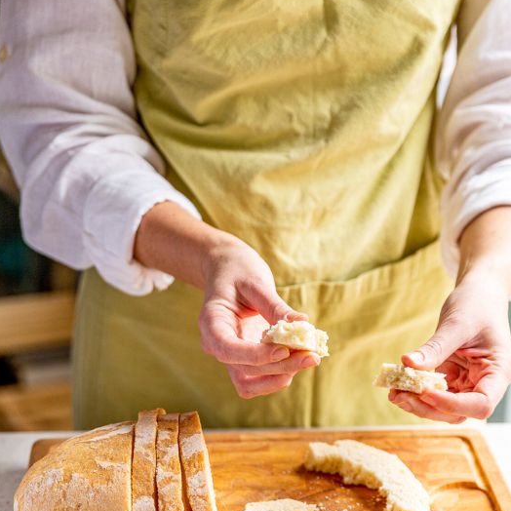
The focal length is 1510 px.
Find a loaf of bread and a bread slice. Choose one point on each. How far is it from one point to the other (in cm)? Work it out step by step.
Loaf of bread: at (123, 495), depth ≈ 114.8 cm
Bread slice: at (147, 490), depth ≈ 116.1 cm
Offset across the image ≈ 1.8 cm
Depth offset = 116.1 - 114.8 = 1.3 cm
Total distance = √(offset across the image² + depth offset²) = √(1.8² + 1.3²) = 2.2 cm
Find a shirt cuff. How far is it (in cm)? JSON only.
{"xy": [505, 192], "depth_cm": 133.4}
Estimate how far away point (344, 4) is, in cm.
134.9
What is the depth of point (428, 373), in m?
1.177
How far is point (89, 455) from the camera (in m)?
1.185
